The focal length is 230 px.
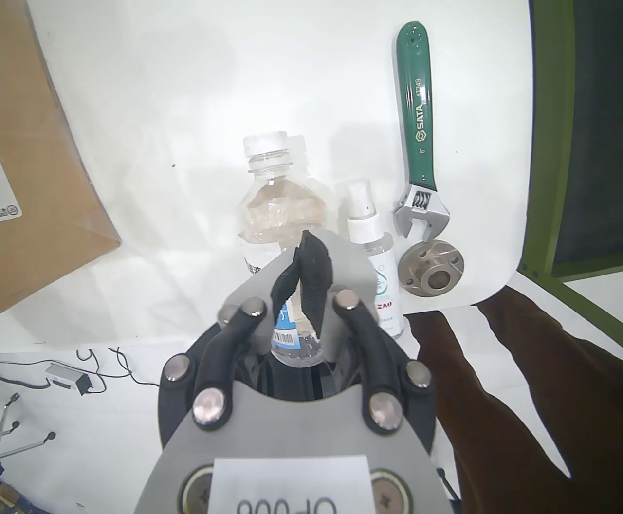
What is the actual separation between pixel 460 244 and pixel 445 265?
0.03 metres

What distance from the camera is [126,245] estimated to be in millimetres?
242

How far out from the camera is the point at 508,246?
198mm

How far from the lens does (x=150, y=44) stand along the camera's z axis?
0.547 feet

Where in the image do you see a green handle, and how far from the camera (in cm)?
[416,127], 16.4 cm

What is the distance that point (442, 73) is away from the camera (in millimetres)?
155

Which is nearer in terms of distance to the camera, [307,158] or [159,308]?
[307,158]

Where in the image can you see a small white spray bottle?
(371,234)

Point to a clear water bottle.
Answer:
(274, 205)

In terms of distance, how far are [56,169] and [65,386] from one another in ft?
6.12

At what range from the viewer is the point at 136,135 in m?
0.20

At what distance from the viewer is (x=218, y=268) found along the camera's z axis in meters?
0.24

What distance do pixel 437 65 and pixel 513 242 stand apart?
0.527 feet

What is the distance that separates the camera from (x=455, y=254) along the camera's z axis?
7.88 inches

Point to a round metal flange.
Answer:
[430, 266]

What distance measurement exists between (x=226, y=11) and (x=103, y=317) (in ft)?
1.16

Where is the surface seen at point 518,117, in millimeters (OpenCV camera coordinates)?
(162, -98, 159)

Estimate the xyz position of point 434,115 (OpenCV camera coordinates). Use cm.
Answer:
(9.9, -9.9, 16.6)

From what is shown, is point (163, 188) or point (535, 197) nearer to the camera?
point (163, 188)

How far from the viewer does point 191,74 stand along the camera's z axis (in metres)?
0.17
